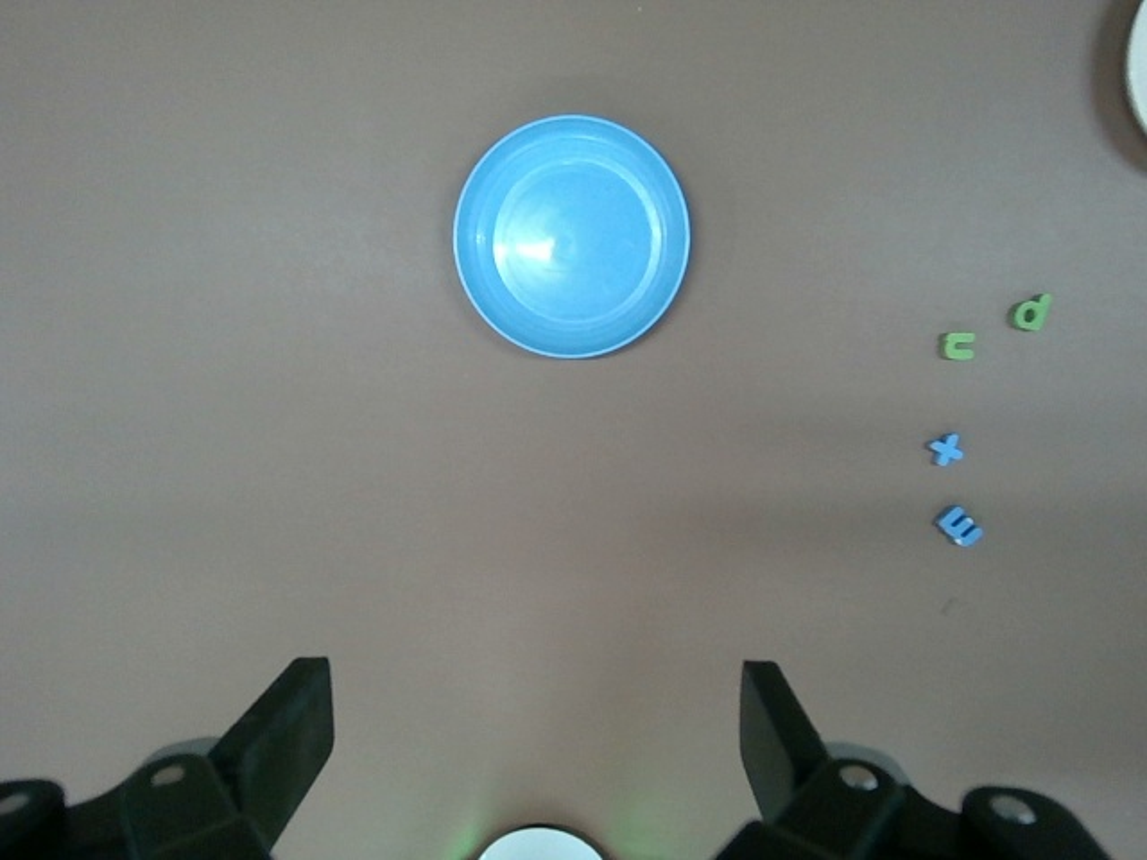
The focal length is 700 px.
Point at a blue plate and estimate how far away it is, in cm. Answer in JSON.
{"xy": [570, 237], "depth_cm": 60.3}
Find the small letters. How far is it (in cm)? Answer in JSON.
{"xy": [961, 344], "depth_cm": 60.9}
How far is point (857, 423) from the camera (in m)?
0.625
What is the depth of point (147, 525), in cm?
66.6
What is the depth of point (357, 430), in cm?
64.2
